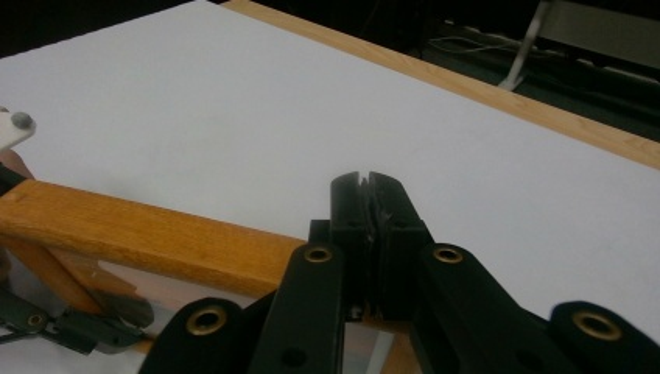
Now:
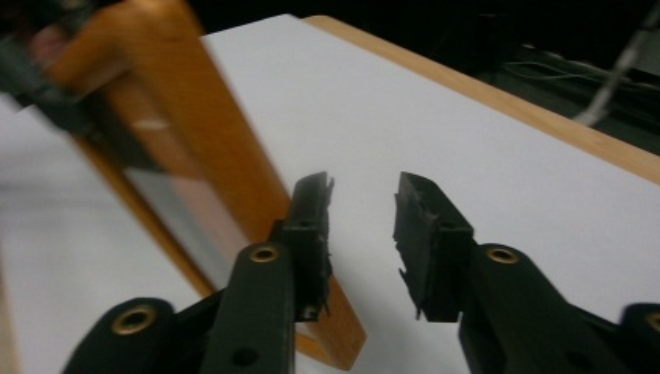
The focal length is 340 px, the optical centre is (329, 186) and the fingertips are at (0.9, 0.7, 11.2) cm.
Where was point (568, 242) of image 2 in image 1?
[504, 204]
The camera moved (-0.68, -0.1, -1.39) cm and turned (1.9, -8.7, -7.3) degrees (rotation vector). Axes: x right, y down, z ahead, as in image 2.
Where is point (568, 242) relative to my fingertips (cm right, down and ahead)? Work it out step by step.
In image 1: (504, 204)
Lens distortion: small
Corrected for the turn = (504, 204) rotated by (-1.9, 8.7, 7.3) degrees = (571, 246)
Shift in y = 246 - 242 = 4 px, too small to triangulate
Depth by eye ~ 27.9 cm
Right of the camera ~ 19.9 cm
Down from the camera ~ 4.6 cm
Offset = (right, down, depth) - fingertips = (19.9, 4.6, 27.9) - (0.9, 0.7, 11.2) = (19.0, 3.9, 16.7) cm
Would the fingertips close on that exact spot? no
